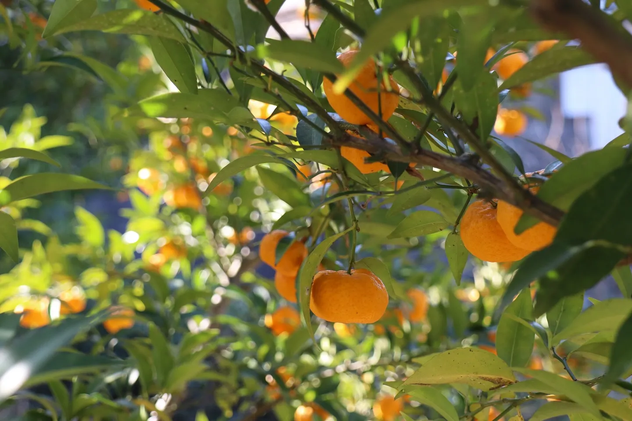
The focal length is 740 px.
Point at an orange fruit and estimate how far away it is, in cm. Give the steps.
Location: (348, 297)
Edge pixels: (311, 293), (388, 300)
Span in the image = √((388 - 311)² + (300 - 293)²) = 77 px
Physical span ≈ 5.9 cm
Distance from the camera = focal length × physical span / span in the image = 740 × 5.9 / 77 = 56.7 cm
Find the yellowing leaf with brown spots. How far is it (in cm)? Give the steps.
Location: (465, 369)
Edge pixels: (403, 382), (508, 369)
Span in the image = √((508 - 403)² + (382 - 369)²) = 106 px
Physical span ≈ 7.6 cm
Distance from the camera = focal length × physical span / span in the image = 740 × 7.6 / 106 = 53.1 cm
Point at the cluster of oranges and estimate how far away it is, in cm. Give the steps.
Location: (501, 232)
Edge pixels: (461, 228), (554, 233)
Span in the image = √((554 - 461)² + (233 - 228)²) = 93 px
Physical span ≈ 6.4 cm
Distance from the camera = focal length × physical span / span in the image = 740 × 6.4 / 93 = 50.9 cm
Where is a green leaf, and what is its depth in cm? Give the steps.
Location: (126, 24)
Edge pixels: (51, 31), (176, 28)
Span in the image = √((176 - 51)² + (31 - 28)²) = 125 px
Physical span ≈ 8.6 cm
Distance from the camera = focal length × physical span / span in the image = 740 × 8.6 / 125 = 50.9 cm
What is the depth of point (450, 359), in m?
0.529
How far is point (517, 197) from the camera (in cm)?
41.5
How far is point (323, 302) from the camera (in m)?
0.561
